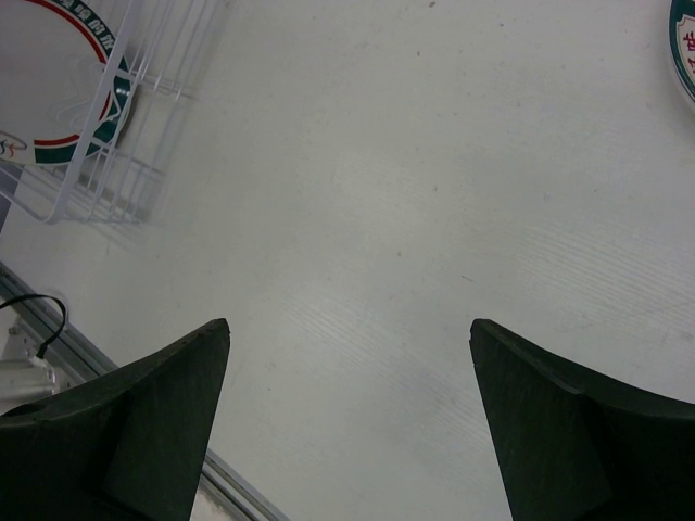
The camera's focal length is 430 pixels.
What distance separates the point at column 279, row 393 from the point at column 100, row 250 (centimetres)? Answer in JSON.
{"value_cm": 33.1}
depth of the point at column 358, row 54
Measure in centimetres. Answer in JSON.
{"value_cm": 41.5}
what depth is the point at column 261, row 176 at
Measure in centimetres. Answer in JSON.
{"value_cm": 45.2}
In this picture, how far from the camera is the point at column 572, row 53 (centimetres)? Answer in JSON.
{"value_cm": 33.0}
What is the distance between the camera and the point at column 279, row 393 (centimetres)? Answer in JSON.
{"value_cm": 41.1}
